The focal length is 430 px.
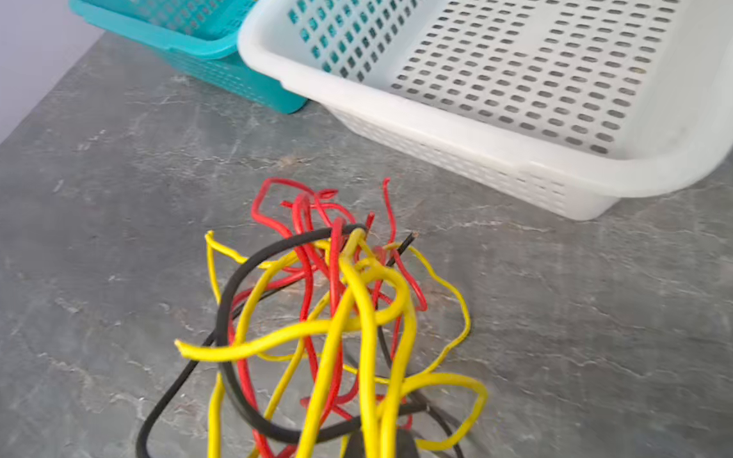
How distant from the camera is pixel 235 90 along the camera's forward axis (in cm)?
39.5

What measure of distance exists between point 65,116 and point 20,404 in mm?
323

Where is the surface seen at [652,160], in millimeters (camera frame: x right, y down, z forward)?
(103, -24, 152)

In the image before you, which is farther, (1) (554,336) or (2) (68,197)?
(2) (68,197)

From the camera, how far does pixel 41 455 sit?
31.4 cm

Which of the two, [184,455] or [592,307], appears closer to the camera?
[592,307]

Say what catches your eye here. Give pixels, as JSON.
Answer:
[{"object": "yellow strand", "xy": [377, 373]}]

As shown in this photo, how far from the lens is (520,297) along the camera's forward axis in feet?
0.826

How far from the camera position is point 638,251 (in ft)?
0.790

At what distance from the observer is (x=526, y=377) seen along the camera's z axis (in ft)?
0.764

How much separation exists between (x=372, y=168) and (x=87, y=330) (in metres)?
0.258

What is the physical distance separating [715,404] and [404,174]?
0.212 metres

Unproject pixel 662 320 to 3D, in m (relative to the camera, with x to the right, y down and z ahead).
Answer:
(0.154, 0.044, 0.222)

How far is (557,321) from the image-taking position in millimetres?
239

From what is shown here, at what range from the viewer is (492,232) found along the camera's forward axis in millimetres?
275

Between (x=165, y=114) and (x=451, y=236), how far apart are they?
0.338 m

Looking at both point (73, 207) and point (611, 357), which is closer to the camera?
point (611, 357)

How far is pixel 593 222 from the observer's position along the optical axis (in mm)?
256
